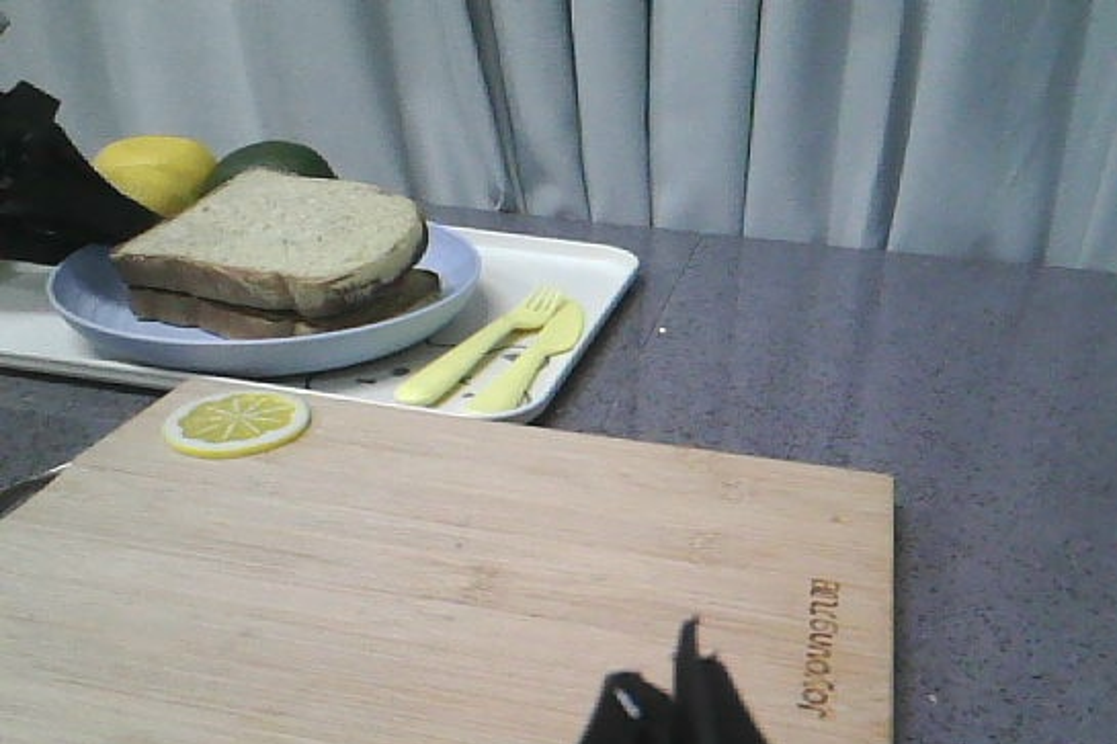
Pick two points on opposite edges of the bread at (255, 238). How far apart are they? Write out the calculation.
Real size: about 15.0 cm
Edges: (156, 225), (414, 260)
Size in the image = sqrt((414 - 156)^2 + (260 - 225)^2) = 260 px
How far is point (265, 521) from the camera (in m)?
0.381
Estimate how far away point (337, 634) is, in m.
0.327
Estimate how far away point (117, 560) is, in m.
0.356
